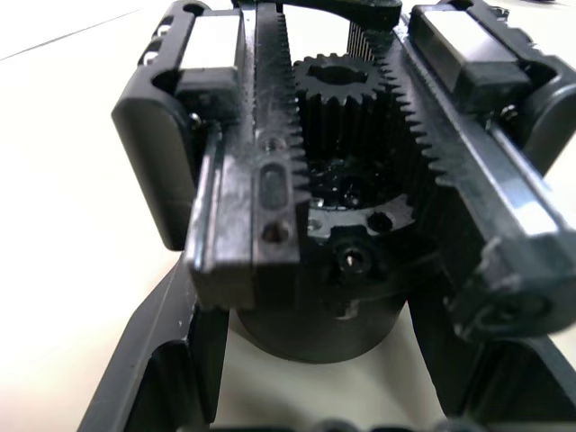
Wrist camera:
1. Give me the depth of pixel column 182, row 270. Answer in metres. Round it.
About 0.07 m from the camera.
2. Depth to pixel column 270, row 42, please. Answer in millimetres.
It's about 63 mm away.
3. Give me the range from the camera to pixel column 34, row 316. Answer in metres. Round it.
That's 0.09 m.
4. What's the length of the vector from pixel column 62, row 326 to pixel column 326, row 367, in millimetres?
About 65 mm, straight-line.
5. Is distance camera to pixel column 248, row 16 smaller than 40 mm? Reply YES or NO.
NO.
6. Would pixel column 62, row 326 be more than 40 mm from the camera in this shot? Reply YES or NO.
YES.
